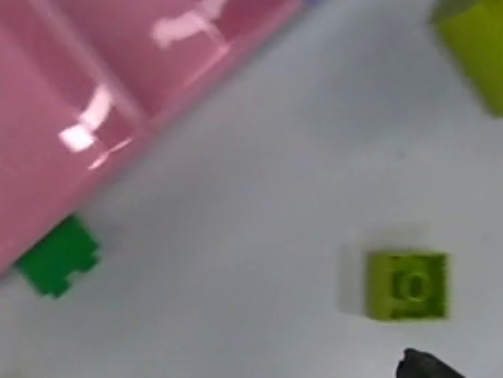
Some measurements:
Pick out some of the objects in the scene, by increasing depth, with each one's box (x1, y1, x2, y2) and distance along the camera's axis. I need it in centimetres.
green toy block: [17, 217, 99, 298], 29.6 cm
green toy block: [366, 251, 449, 322], 34.0 cm

